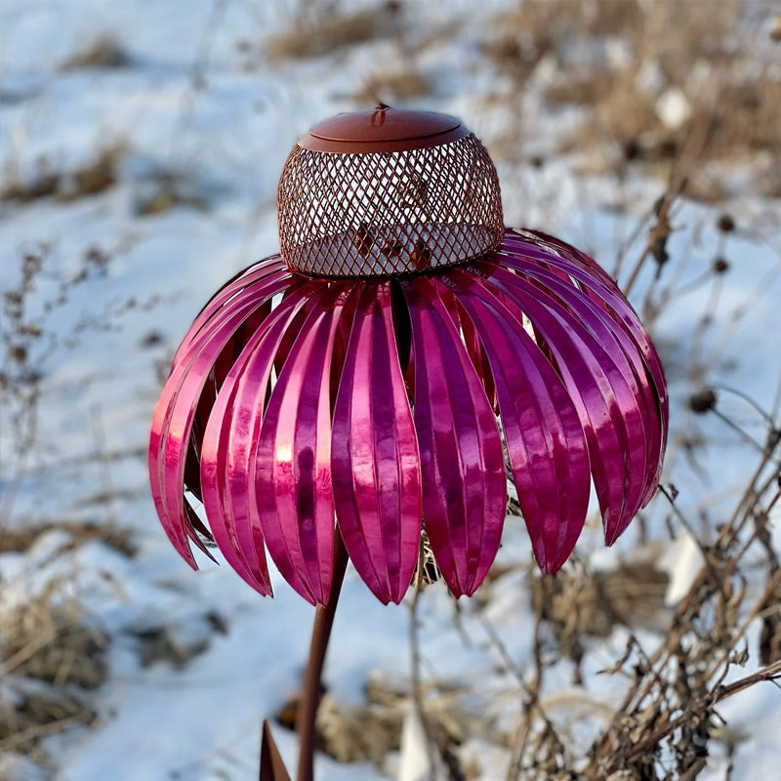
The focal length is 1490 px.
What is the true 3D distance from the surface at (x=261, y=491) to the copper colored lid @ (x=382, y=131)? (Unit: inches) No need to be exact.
8
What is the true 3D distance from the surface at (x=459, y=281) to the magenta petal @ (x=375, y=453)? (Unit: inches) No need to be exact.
4
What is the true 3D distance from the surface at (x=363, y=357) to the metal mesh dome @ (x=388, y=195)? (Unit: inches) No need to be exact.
3
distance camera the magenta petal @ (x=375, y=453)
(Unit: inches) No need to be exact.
27
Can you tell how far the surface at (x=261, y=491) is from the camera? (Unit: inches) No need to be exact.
28
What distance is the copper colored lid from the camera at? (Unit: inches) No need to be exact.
29
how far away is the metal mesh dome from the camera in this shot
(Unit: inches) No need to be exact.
29
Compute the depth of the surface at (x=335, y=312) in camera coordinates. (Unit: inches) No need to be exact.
29
